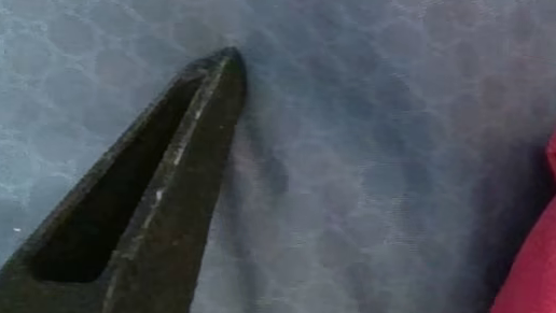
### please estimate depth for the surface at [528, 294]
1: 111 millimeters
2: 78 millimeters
1: 111 millimeters

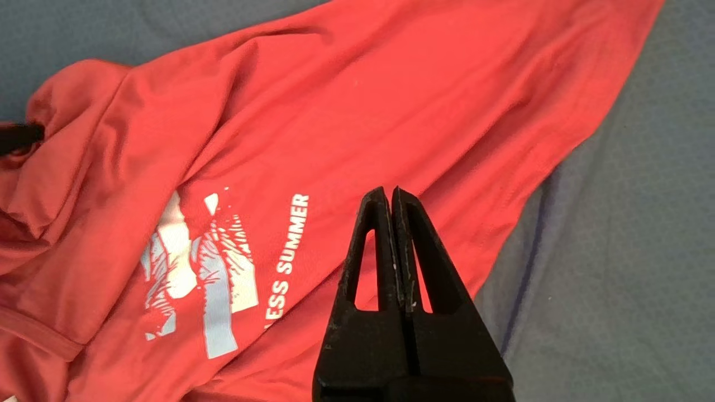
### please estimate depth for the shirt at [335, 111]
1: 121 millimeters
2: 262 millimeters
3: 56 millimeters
2: 262 millimeters

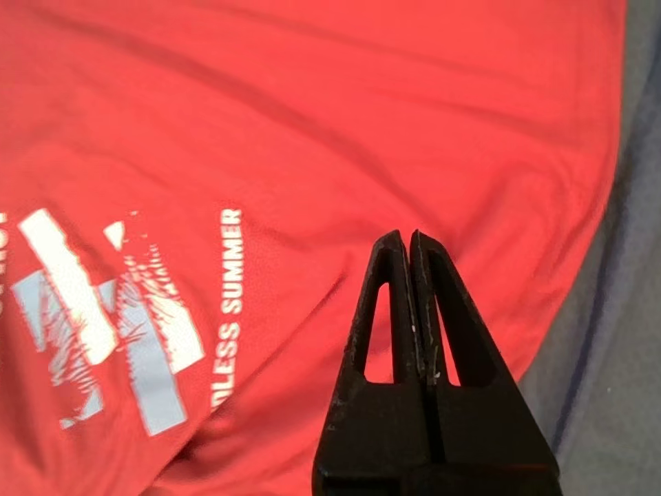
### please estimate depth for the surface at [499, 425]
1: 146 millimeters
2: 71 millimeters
2: 71 millimeters

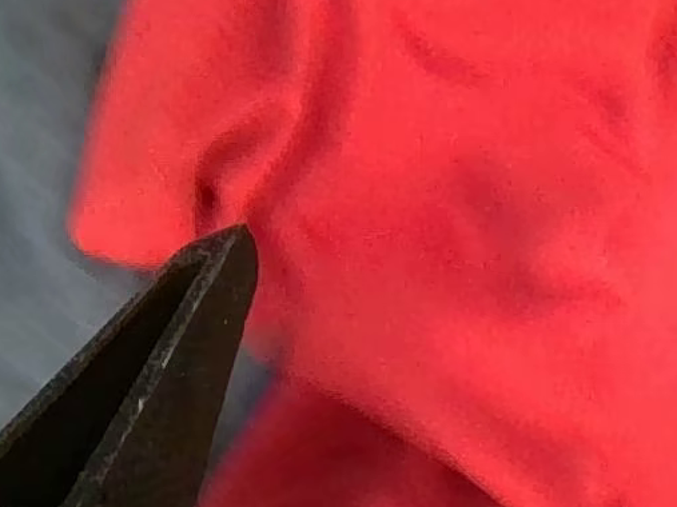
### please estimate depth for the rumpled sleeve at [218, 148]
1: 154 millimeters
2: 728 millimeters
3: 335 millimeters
1: 154 millimeters

